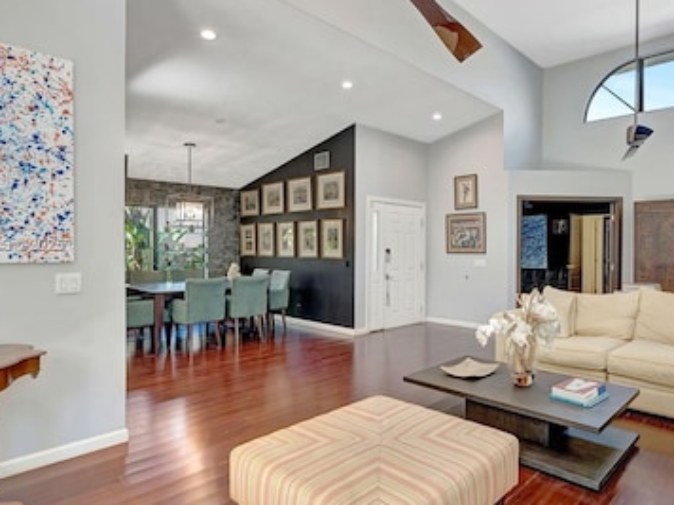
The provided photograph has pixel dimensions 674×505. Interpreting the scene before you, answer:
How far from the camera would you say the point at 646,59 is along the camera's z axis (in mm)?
5970

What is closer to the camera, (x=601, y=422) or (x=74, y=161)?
(x=601, y=422)

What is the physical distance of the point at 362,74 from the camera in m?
5.41

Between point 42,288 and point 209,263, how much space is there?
6.72 meters

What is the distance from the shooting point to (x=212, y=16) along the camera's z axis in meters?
4.32

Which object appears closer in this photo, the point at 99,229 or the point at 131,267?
the point at 99,229

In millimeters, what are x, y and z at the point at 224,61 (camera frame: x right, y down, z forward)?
(-1105, -2053, 5071)

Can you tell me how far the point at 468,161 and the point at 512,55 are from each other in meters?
1.78

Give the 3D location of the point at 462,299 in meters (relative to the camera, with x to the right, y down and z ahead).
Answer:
(2.20, 0.79, 7.22)

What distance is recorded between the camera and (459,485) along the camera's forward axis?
1688 millimetres

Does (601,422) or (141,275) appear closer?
(601,422)

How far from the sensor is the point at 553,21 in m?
5.62

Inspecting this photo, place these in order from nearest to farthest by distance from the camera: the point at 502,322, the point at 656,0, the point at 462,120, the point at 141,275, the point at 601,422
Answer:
the point at 601,422, the point at 502,322, the point at 656,0, the point at 462,120, the point at 141,275

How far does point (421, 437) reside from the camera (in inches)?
80.0

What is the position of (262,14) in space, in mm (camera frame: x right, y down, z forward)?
(-612, -2203, 4283)

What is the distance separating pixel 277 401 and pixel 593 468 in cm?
257

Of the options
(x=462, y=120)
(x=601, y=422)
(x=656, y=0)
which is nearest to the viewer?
(x=601, y=422)

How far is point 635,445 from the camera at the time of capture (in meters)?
2.63

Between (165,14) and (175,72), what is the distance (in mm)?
1024

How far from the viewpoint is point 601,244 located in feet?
24.6

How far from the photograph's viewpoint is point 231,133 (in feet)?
23.2

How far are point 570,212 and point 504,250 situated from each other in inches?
119

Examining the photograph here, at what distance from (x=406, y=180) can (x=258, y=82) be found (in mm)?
2996
